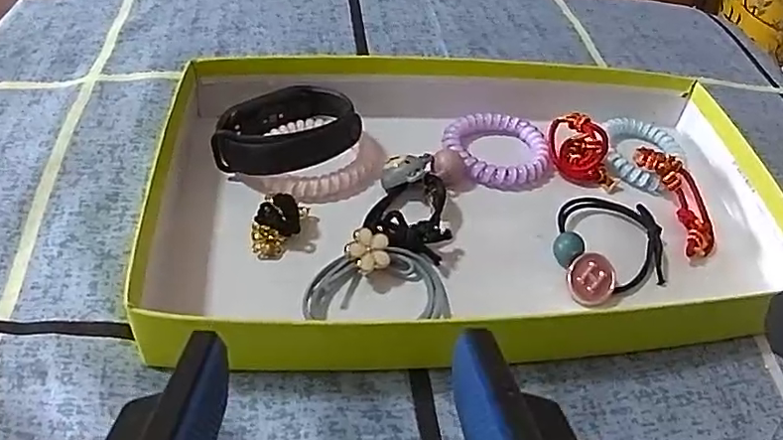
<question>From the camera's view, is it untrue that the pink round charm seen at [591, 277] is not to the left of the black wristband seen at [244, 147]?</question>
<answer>no</answer>
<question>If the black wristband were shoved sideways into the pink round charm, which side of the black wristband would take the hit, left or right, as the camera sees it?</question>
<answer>right</answer>
